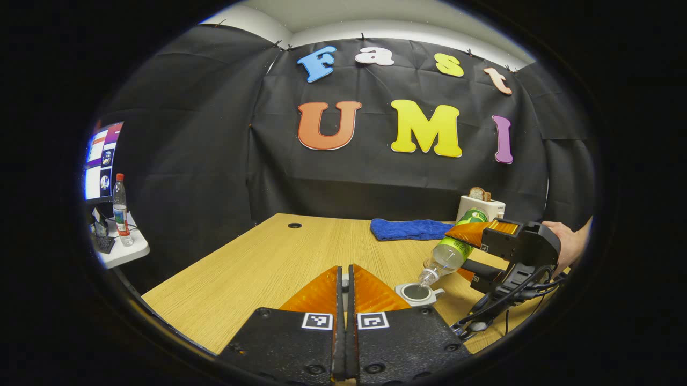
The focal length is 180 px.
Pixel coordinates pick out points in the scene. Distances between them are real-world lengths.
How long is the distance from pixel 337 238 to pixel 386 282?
262 millimetres

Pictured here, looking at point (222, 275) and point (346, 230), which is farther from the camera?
point (346, 230)

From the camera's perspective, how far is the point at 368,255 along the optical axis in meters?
0.439

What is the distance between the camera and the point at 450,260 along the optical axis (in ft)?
0.605

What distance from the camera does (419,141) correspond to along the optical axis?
0.690 meters

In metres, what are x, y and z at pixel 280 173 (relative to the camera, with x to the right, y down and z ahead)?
(-0.307, -0.130, 0.806)

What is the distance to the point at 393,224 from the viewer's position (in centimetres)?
63.1

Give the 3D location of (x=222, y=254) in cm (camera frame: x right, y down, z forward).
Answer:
(-31.4, 17.0, 34.3)

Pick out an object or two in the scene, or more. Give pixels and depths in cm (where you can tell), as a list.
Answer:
- monitor (102, 160)
- bottle (119, 204)
- white toaster (480, 206)
- teapot (418, 294): 19.0 cm
- blue towel (410, 230): 57.3 cm

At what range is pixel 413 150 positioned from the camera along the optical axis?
2.301 ft

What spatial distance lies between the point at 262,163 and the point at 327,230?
0.541m

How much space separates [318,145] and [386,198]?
1.388 feet

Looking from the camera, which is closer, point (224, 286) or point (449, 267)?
point (449, 267)

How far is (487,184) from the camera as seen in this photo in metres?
0.631

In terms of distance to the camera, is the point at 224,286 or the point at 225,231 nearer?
the point at 224,286

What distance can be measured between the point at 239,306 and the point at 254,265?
14.9cm

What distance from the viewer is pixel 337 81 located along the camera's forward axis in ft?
2.463

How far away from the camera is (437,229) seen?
561mm
